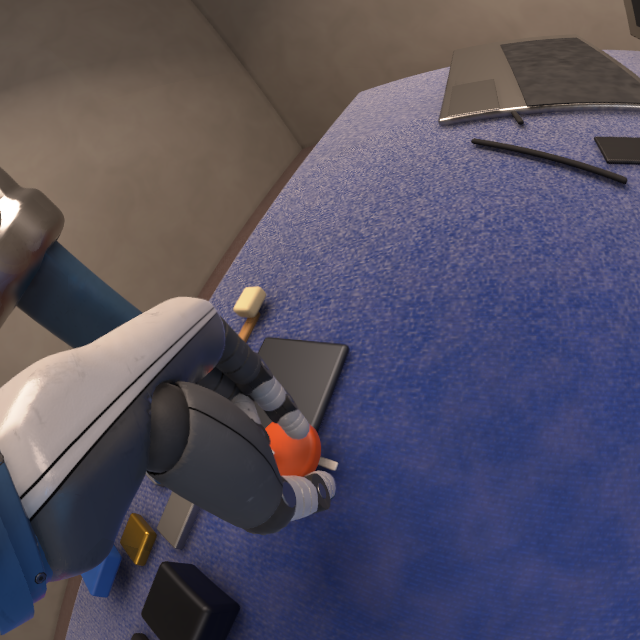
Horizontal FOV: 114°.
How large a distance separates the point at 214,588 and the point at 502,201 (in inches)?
22.05

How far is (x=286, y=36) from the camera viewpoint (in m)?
2.072

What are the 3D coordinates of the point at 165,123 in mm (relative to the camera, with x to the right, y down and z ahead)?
(-1187, -1510, 1957)

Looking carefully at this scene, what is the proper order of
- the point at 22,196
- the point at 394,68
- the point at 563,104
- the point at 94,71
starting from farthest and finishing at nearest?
the point at 394,68
the point at 94,71
the point at 22,196
the point at 563,104

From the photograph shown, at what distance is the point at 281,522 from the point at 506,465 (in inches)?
7.15

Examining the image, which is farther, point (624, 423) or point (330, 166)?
point (330, 166)

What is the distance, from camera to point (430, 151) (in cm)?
50.7

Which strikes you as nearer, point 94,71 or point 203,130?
point 94,71

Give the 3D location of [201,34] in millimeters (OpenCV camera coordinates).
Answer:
(-1100, -2650, 2009)

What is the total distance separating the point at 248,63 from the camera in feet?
7.914

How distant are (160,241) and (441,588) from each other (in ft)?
7.836

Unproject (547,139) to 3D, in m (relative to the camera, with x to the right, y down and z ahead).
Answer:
(0.369, -0.293, 0.372)

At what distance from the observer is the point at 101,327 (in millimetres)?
873

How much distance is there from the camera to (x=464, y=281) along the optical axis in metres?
0.321

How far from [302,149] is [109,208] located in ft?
7.279

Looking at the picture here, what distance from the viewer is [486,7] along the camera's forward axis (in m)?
1.305

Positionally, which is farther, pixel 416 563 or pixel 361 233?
pixel 361 233

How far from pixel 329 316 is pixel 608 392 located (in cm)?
31.4

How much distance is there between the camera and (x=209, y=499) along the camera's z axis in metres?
0.097

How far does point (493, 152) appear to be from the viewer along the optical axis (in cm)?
41.9

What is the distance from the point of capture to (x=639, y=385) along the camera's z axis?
0.165 meters

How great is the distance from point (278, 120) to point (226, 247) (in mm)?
1566

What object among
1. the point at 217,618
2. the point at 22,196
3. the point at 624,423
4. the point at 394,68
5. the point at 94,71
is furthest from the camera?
the point at 394,68
